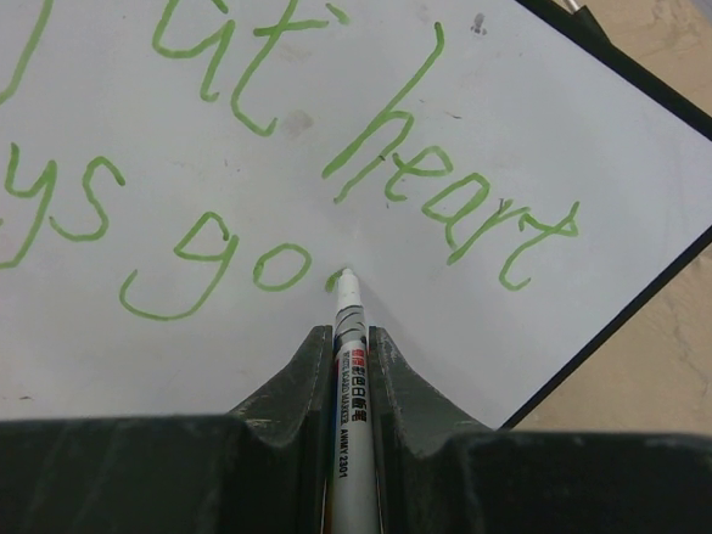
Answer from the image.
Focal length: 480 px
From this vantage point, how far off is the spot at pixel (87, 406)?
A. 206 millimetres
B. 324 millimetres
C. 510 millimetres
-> A. 206 millimetres
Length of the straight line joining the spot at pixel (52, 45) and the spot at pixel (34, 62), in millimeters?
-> 9 millimetres.
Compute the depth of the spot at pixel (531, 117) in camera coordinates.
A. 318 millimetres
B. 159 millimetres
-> B. 159 millimetres
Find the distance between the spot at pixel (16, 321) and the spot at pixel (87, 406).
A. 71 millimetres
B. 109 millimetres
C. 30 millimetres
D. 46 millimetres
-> D. 46 millimetres
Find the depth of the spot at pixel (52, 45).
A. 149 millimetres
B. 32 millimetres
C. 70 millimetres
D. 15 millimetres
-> A. 149 millimetres
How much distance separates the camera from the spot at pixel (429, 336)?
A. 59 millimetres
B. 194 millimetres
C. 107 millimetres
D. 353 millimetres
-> B. 194 millimetres
